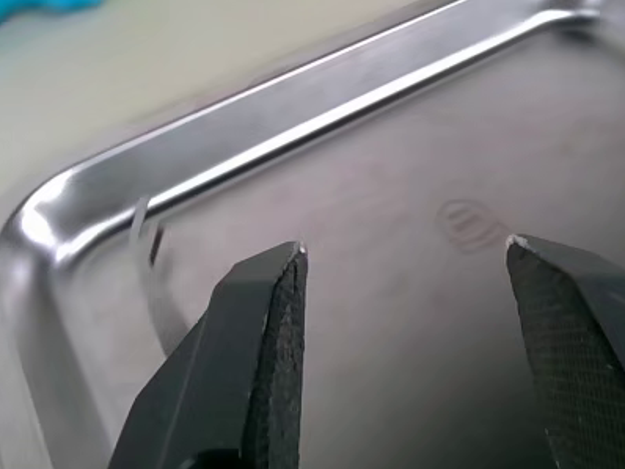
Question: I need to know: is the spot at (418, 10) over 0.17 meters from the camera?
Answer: yes

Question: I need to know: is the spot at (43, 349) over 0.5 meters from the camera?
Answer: no

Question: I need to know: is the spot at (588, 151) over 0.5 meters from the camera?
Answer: no

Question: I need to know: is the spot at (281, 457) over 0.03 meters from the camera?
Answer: yes

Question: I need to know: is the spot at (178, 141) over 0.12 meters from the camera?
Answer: yes

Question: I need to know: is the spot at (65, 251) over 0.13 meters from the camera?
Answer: yes

